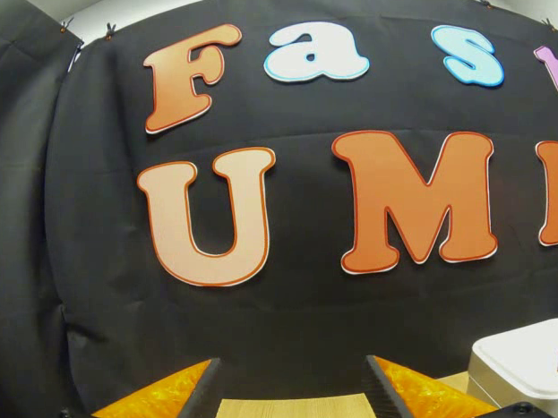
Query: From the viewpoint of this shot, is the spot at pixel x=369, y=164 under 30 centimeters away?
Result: No
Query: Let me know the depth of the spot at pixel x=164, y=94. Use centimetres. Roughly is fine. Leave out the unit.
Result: 59
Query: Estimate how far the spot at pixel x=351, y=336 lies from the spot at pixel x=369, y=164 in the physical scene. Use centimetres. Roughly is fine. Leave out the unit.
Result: 40
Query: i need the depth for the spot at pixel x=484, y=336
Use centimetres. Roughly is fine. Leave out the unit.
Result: 50
